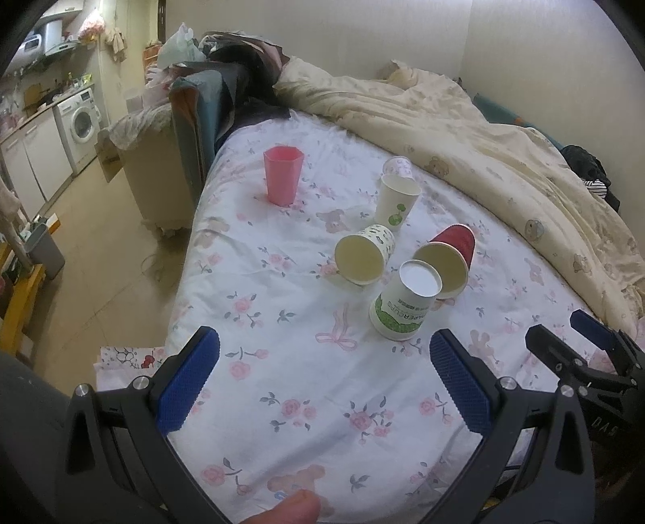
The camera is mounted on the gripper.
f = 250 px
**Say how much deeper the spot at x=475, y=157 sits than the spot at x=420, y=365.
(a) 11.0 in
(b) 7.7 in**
a

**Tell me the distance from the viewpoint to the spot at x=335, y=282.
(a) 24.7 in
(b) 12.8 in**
b

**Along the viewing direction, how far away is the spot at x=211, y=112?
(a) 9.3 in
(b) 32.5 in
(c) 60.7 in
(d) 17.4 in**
d

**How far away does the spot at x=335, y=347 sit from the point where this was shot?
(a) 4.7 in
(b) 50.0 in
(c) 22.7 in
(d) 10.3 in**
d

